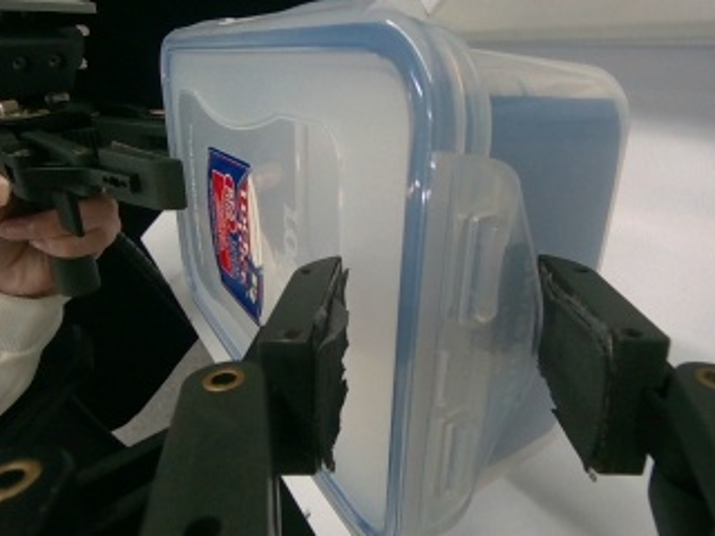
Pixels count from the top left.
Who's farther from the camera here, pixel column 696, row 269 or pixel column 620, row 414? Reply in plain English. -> Of pixel column 696, row 269 and pixel column 620, row 414, the one sitting further away is pixel column 696, row 269.
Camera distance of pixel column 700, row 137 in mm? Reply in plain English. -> From where the picture was taken, pixel column 700, row 137 is about 188 millimetres away.
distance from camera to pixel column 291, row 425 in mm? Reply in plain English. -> Pixel column 291, row 425 appears at a camera distance of 70 millimetres.
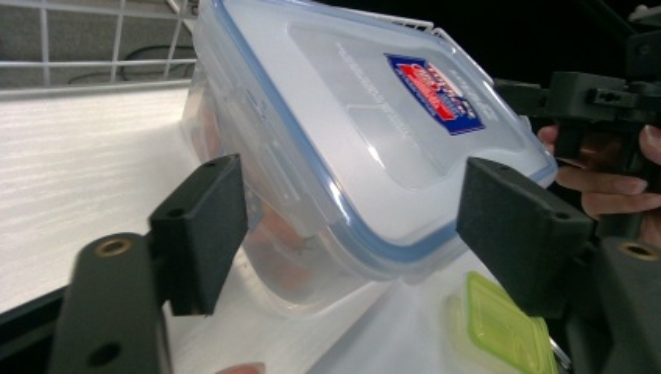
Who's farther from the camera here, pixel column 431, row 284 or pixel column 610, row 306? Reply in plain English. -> Of pixel column 431, row 284 and pixel column 610, row 306, the one sitting further away is pixel column 431, row 284.
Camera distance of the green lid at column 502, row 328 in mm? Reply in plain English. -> From where the picture was taken, the green lid at column 502, row 328 is about 443 millimetres away.
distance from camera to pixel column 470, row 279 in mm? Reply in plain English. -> Pixel column 470, row 279 appears at a camera distance of 466 millimetres.
